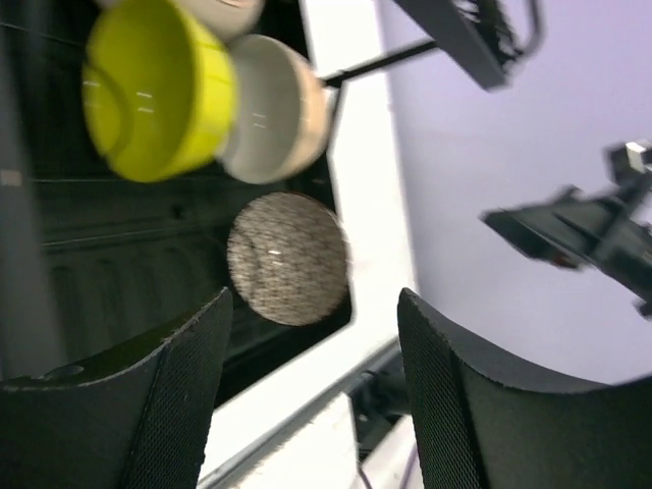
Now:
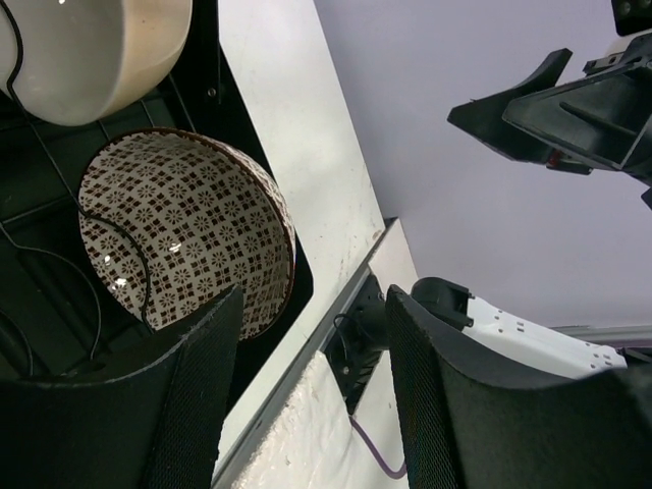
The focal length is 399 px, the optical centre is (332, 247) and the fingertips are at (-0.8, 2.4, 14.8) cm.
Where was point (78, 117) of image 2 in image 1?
[255, 179]
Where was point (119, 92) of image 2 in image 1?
[280, 170]
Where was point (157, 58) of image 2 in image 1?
[301, 158]
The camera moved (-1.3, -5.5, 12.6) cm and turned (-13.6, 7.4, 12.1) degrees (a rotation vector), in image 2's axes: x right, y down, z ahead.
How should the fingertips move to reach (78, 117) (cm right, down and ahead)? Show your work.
Same point in image 1: (255, 179)
Lens distortion: small
Without the rotation = (255, 179) rotated by (13.6, -7.4, -12.1) degrees = (168, 97)
Shift in x = 168 - 78 = 90 px
Pixels from centre = 168 - 332 = -164 px
Depth = (focal length * move right - pixels from centre * move ahead) / shift = (399 * (-1.3) - (-164) * 12.6) / 90 = (-518.7 - (-2066.4)) / 90 = 1547.7 / 90 = 17.2 cm
Right of the camera ~ -11.1 cm
Down from the camera ~ -5.7 cm
Offset = (right, down, depth) - fingertips = (-11.1, -5.7, 17.2) - (-0.8, 2.4, 14.8) = (-10.3, -8.1, 2.4) cm
Would the fingertips close on that exact spot? no
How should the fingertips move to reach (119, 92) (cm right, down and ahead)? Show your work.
Same point in image 1: (280, 170)
Lens distortion: small
Without the rotation = (280, 170) rotated by (13.6, -7.4, -12.1) degrees = (193, 82)
Shift in x = 193 - 119 = 74 px
Pixels from centre = 193 - 332 = -139 px
Depth = (focal length * move right - pixels from centre * move ahead) / shift = (399 * (-1.3) - (-139) * 12.6) / 74 = (-518.7 - (-1751.4)) / 74 = 1232.7 / 74 = 16.7 cm
Right of the camera ~ -9.1 cm
Down from the camera ~ -6.6 cm
Offset = (right, down, depth) - fingertips = (-9.1, -6.6, 16.7) - (-0.8, 2.4, 14.8) = (-8.3, -9.0, 1.9) cm
Would the fingertips close on that exact spot? no
